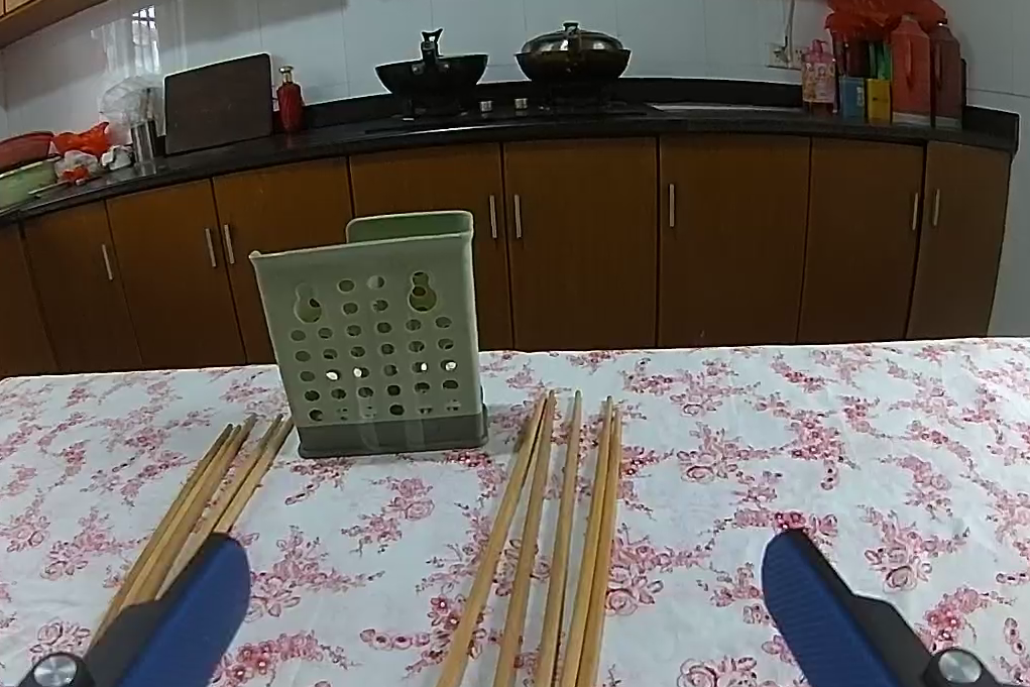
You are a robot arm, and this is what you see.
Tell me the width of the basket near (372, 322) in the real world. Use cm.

About 13 centimetres.

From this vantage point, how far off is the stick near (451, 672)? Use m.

0.24 metres from the camera.

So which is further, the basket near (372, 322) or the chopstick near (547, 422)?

The farther one is the chopstick.

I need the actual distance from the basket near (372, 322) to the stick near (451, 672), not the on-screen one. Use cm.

It comes to 21 centimetres.

